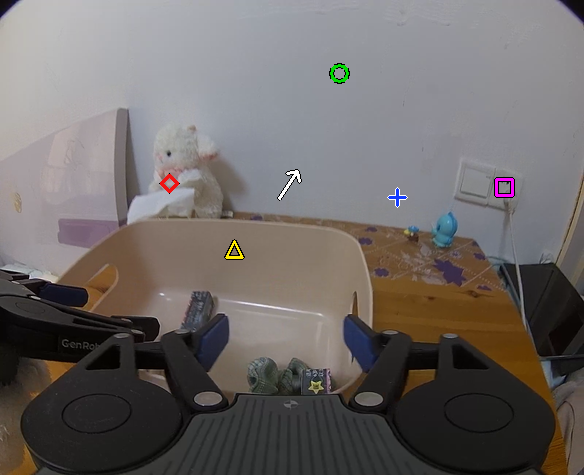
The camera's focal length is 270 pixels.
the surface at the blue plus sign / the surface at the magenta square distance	10.2 inches
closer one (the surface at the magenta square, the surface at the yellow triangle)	The surface at the yellow triangle
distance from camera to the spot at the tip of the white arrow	21.6 inches
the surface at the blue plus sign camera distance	20.8 inches
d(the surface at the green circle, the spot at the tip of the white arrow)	8.8 inches
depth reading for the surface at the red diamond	19.0 inches
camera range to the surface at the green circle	16.7 inches
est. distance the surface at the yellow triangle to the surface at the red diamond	10.7 inches
